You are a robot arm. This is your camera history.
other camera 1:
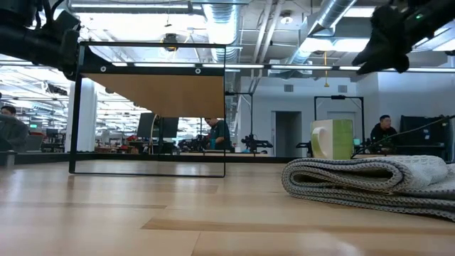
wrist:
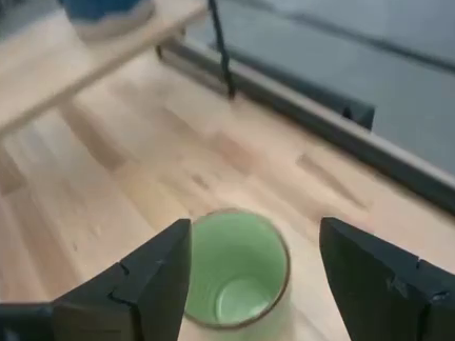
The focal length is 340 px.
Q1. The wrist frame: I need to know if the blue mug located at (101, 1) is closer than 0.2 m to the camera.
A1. No

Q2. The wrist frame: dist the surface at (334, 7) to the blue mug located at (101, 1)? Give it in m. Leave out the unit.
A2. 2.297

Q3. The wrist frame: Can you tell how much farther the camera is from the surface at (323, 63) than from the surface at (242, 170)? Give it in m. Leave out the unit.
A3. 1.508

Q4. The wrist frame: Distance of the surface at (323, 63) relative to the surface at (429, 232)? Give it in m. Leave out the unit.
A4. 1.767

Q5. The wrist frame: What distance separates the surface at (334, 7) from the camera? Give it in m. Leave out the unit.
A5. 2.292

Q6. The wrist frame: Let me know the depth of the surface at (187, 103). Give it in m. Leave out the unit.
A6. 0.531

